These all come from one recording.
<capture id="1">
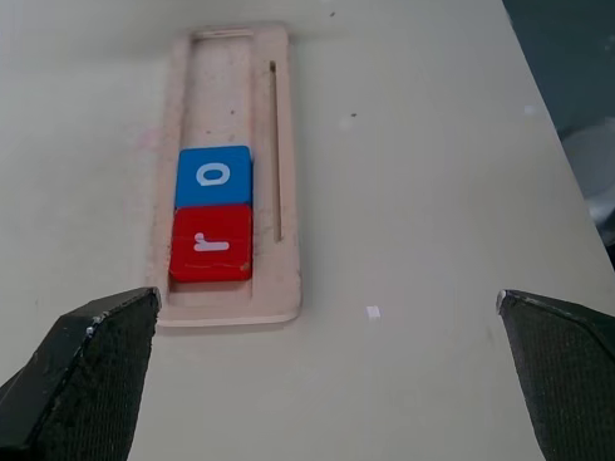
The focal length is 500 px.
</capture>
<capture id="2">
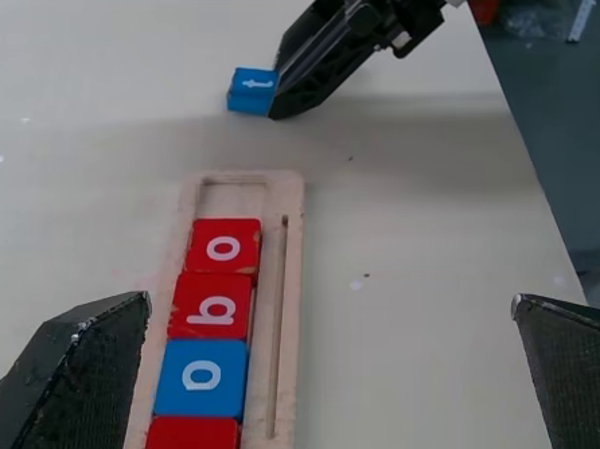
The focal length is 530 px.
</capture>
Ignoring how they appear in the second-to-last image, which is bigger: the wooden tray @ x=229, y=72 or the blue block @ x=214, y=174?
the wooden tray

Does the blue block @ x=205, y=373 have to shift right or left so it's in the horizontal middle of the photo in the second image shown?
right

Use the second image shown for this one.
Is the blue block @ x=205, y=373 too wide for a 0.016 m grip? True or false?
true

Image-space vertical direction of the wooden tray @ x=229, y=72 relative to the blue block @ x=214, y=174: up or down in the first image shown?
up

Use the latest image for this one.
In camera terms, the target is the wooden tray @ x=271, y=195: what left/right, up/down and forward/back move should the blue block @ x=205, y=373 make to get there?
right: 0.022 m, then up: 0.073 m, then forward: 0.061 m

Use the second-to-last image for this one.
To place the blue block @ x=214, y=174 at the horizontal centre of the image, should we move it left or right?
right

